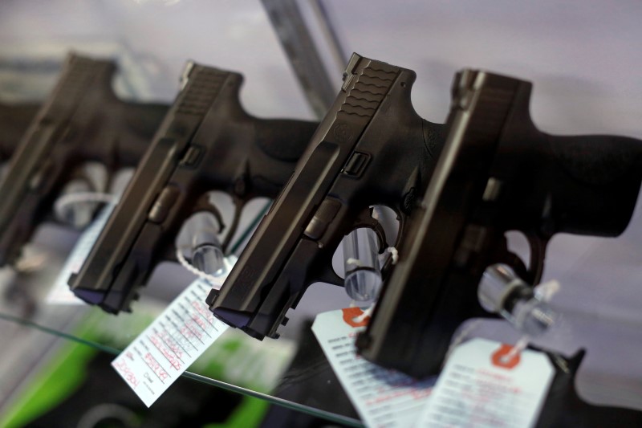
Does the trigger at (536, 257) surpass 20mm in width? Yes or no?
No.
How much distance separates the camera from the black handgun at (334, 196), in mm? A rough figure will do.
527
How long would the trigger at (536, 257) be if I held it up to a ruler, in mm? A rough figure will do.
27
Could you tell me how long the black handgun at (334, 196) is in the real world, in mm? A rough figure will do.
173
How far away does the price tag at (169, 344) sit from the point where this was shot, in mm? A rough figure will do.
559
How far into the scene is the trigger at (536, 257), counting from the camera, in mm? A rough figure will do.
508
